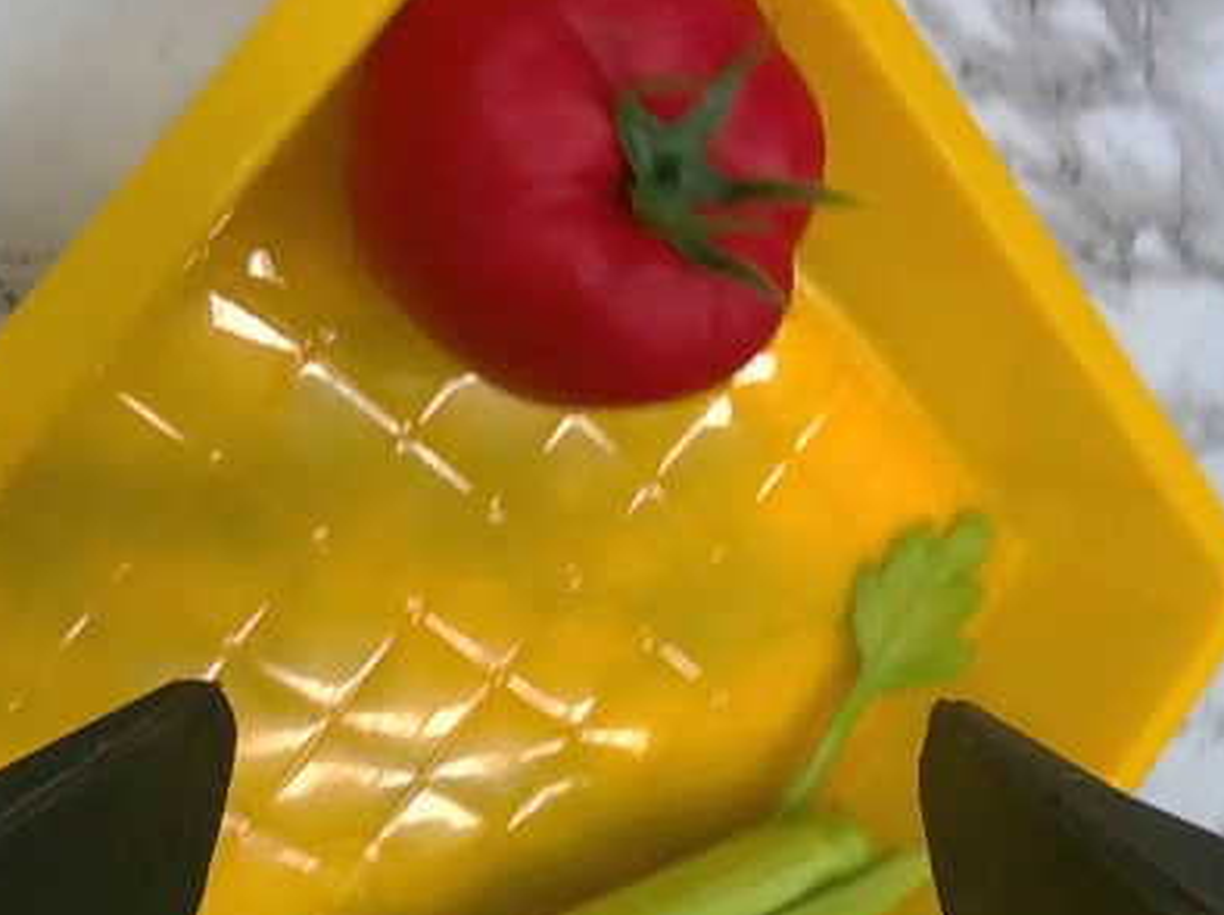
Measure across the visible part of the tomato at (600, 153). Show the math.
Physical span ≈ 7.3 cm
Edge pixels: (426, 328), (754, 0)
Span in pixels = √((754 − 426)² + (328 − 0)²) = 464 px
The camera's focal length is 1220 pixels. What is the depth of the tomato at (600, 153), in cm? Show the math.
Depth = focal length × physical span ÷ span in pixels = 1220 × 7.3 ÷ 464 = 19.2 cm
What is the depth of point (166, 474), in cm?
22.4
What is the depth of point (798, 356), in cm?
28.6
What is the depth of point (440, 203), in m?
0.181
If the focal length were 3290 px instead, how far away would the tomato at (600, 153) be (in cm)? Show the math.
Depth = focal length × physical span ÷ span in pixels = 3290 × 7.3 ÷ 464 = 51.8 cm
